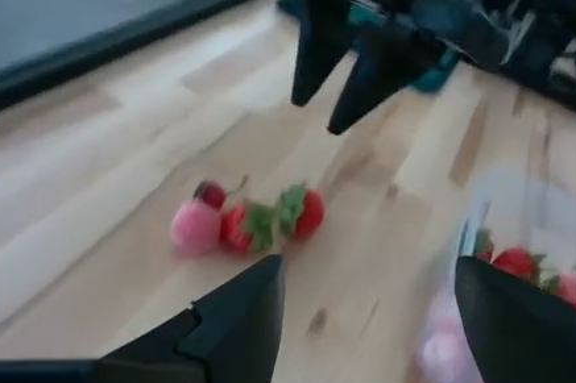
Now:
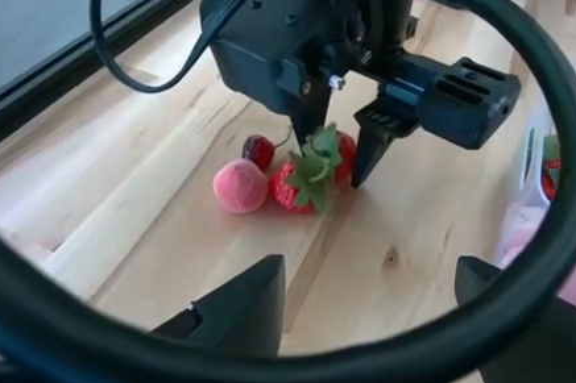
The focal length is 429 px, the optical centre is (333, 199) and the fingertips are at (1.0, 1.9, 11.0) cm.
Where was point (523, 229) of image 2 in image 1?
[449, 316]
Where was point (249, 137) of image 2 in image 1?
[203, 181]
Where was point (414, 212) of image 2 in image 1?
[347, 280]
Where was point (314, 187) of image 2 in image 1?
[265, 233]
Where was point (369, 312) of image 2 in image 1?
[288, 371]
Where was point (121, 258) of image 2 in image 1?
[48, 282]
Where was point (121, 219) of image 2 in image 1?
[57, 240]
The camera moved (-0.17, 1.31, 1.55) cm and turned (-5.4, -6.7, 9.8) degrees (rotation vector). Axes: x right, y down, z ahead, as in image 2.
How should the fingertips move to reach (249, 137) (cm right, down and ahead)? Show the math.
Same point in image 1: (203, 181)
Lens distortion: small
Without the rotation = (203, 181) rotated by (5.4, 6.7, -9.8) degrees = (251, 159)
Shift in y = 159 − 137 = 22 px
Pixels from centre = 159 − 199 = -40 px
Depth = (focal length × move down − pixels from centre × move ahead) ÷ shift = (429 × 1.31 − (-40) × 1.55) ÷ 22 = (561.99 − (-62)) ÷ 22 = 623.99 ÷ 22 = 28.4 cm
Right of the camera = (x − centre x) × depth ÷ focal length = (249 − 333) × 28.4 ÷ 429 = -5.6 cm
Down from the camera = (y − centre y) × depth ÷ focal length = (137 − 199) × 28.4 ÷ 429 = -4.1 cm
Offset = (right, down, depth) − fingertips = (-5.6, -4.1, 28.4) − (1.0, 1.9, 11.0) = (-6.6, -6.0, 17.4) cm
If I closed now, would that point be between the fingertips? no
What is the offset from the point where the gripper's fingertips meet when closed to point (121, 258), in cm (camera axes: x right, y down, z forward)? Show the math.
Same point in image 1: (48, 282)
Lens distortion: small
Without the rotation = (48, 282) rotated by (5.4, 6.7, -9.8) degrees = (132, 276)
Shift in y = 276 − 258 = 18 px
Pixels from centre = 276 − 199 = 77 px
Depth = (focal length × move down − pixels from centre × move ahead) ÷ shift = (429 × 1.31 − 77 × 1.55) ÷ 18 = (561.99 − 119.35) ÷ 18 = 442.64 ÷ 18 = 24.6 cm
Right of the camera = (x − centre x) × depth ÷ focal length = (121 − 333) × 24.6 ÷ 429 = -12.2 cm
Down from the camera = (y − centre y) × depth ÷ focal length = (258 − 199) × 24.6 ÷ 429 = 3.4 cm
Offset = (right, down, depth) − fingertips = (-12.2, 3.4, 24.6) − (1.0, 1.9, 11.0) = (-13.2, 1.5, 13.6) cm
If I closed now, would that point be between the fingertips? no
